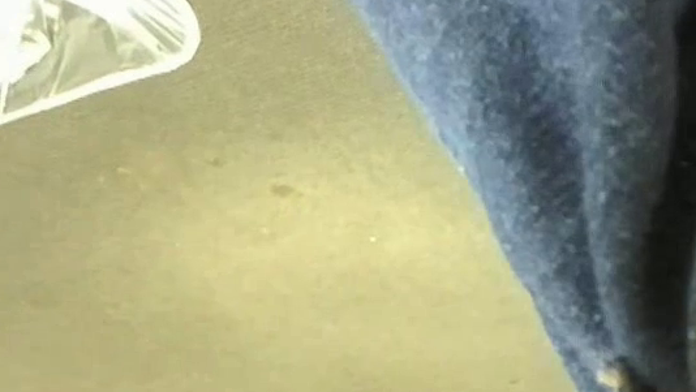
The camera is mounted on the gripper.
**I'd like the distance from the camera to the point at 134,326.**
about 2.788 m

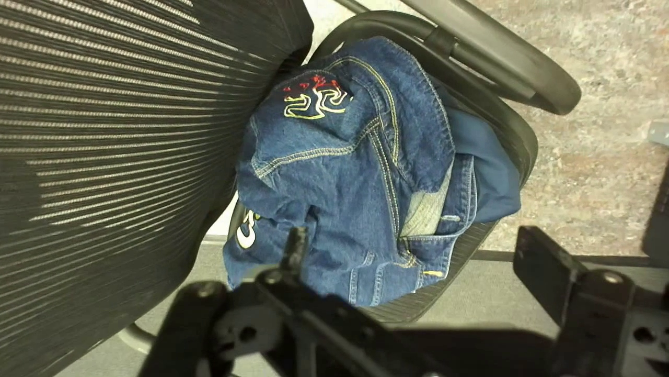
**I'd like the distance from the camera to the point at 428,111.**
about 0.439 m

